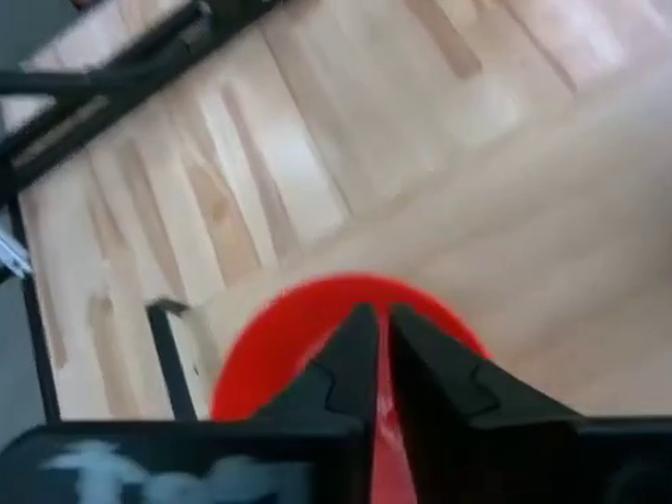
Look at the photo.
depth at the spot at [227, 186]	0.46 m
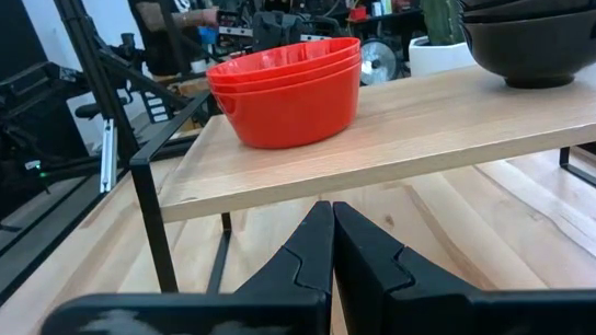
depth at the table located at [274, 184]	0.21 m
